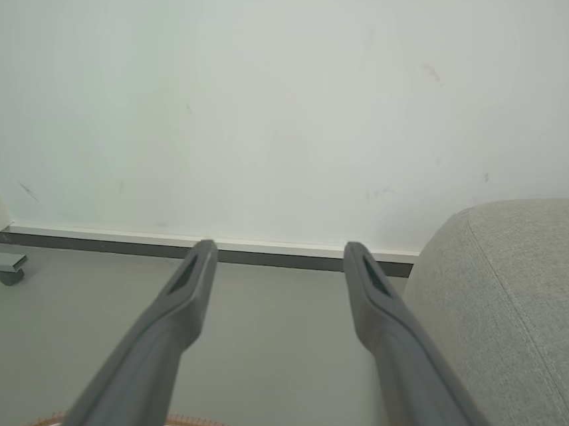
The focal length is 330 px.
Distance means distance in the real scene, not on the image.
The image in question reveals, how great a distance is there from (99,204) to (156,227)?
14.6 centimetres

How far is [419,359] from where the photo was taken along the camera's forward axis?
6.6 centimetres

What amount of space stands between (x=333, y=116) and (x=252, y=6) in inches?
8.40

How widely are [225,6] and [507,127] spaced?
49.7 centimetres

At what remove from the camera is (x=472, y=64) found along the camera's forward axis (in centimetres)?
49.9

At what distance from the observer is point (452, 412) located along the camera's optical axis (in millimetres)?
55

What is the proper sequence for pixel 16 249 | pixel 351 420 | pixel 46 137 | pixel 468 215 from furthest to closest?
pixel 16 249
pixel 46 137
pixel 351 420
pixel 468 215

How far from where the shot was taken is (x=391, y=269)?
71.4 cm

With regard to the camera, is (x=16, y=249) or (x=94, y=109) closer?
(x=94, y=109)

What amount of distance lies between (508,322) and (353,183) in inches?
16.54

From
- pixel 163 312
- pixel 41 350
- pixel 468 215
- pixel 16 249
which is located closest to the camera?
pixel 163 312

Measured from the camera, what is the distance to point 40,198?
2.601ft

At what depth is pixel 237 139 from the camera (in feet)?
2.065

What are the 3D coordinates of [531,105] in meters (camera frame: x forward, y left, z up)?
(0.511, -0.394, 0.173)

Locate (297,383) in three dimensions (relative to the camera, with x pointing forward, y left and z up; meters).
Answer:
(0.529, -0.022, -0.287)

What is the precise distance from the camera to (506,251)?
29.1 centimetres

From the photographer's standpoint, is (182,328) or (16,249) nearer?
(182,328)

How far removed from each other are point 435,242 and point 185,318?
14.78 inches

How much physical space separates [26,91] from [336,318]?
778 millimetres

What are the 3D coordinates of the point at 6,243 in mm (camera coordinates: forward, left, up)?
(877, 774, -85)

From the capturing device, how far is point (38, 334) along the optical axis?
0.626 m

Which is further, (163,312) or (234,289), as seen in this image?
(234,289)

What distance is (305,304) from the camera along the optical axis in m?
0.674
